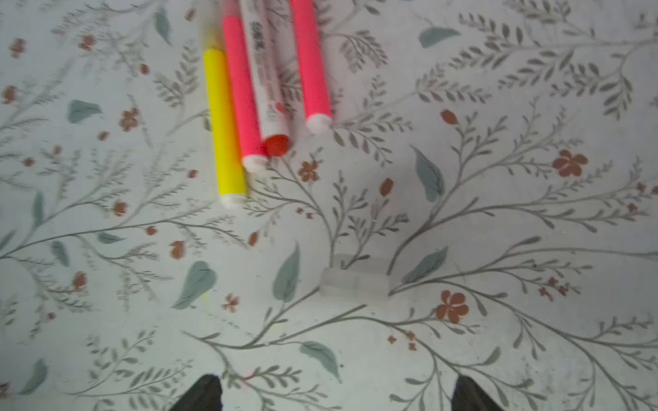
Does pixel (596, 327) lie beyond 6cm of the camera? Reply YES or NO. YES
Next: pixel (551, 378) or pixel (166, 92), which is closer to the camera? pixel (551, 378)
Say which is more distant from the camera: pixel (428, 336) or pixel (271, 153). pixel (271, 153)
